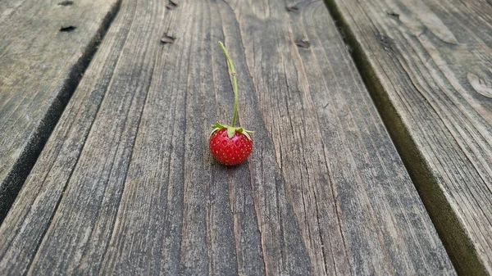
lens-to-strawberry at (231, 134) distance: 9.7 inches.
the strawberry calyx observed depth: 9.9 inches.
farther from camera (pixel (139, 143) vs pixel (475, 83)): Pixel (475, 83).
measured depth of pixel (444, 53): 12.6 inches.
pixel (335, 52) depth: 12.6 inches.
